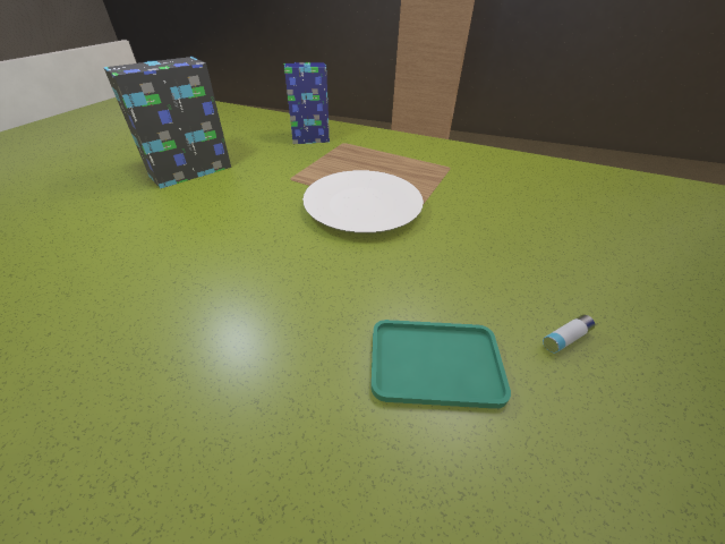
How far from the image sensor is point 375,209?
0.63 meters

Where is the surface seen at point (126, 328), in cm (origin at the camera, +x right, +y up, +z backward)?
(-29.1, -6.9, -42.5)

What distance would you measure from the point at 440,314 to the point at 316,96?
61.0 centimetres

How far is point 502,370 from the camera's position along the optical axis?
38.1cm

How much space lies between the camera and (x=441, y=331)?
42.9 cm

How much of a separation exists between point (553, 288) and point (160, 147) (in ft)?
2.34

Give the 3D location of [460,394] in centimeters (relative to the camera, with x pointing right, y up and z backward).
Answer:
(10.4, -13.0, -36.6)

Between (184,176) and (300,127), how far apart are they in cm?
29.6

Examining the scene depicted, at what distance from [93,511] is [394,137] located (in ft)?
2.90

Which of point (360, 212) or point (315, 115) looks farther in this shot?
point (315, 115)

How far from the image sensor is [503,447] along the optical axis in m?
0.33

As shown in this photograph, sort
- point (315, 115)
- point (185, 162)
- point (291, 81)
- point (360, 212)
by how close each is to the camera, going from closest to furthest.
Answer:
point (360, 212)
point (185, 162)
point (291, 81)
point (315, 115)

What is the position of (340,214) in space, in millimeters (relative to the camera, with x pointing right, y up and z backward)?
(-39, 102, -617)

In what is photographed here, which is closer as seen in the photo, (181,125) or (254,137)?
(181,125)

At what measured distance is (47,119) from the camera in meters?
0.95

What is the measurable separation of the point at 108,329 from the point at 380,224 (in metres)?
0.41

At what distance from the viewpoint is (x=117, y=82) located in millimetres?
554

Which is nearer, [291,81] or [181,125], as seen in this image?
[181,125]

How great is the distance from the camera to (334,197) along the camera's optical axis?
2.166 ft

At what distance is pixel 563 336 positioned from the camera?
1.330 ft

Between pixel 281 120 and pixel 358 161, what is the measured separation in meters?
0.34

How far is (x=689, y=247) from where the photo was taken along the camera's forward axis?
1.887 ft

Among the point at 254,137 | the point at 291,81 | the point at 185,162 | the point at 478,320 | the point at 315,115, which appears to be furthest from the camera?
the point at 254,137
